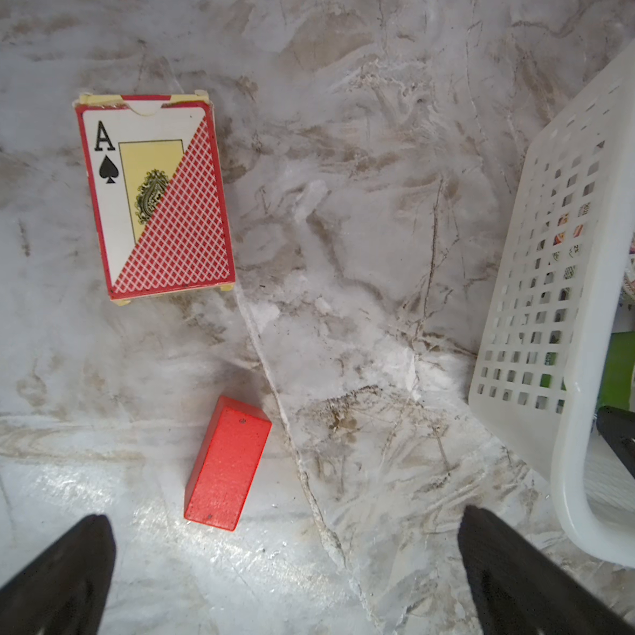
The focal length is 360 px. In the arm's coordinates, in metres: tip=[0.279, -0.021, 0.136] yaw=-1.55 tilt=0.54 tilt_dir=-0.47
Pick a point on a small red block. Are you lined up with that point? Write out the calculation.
Small red block: at (237, 431)
Where the gripper would land: (239, 429)
Offset right in the picture ≈ -0.001 m
Offset up in the picture ≈ -0.001 m
Picture right, in the arm's axes = (cos(yaw), sin(yaw)) = (cos(-1.55), sin(-1.55)) = (0.021, -1.000)
Picture up, in the arm's axes = (-sin(yaw), cos(yaw)) = (1.000, 0.021)
Move = offset right × picture right + offset up × picture up = -0.001 × (0.021, -1.000) + (-0.001) × (1.000, 0.021) = (-0.001, 0.001) m
New position = tip + move = (0.279, -0.021) + (-0.001, 0.001) = (0.278, -0.020) m
Length of the move = √((-0.001)² + 0.001²) = 0.001 m
Lined up (within 0.02 m)? 0.001 < 0.02, so yes
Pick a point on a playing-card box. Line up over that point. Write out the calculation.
Playing-card box: at (147, 137)
Where the gripper would land: (239, 429)
Offset right in the picture ≈ -0.044 m
Offset up in the picture ≈ 0.138 m
Picture right, in the arm's axes = (cos(yaw), sin(yaw)) = (cos(-1.55), sin(-1.55)) = (0.021, -1.000)
Picture up, in the arm's axes = (-sin(yaw), cos(yaw)) = (1.000, 0.021)
Move = offset right × picture right + offset up × picture up = -0.044 × (0.021, -1.000) + 0.138 × (1.000, 0.021) = (0.137, 0.047) m
New position = tip + move = (0.279, -0.021) + (0.137, 0.047) = (0.416, 0.026) m
Length of the move = √(0.137² + 0.047²) = 0.145 m
Lined up already (within 0.02 m)? 0.145 ≥ 0.02, so no
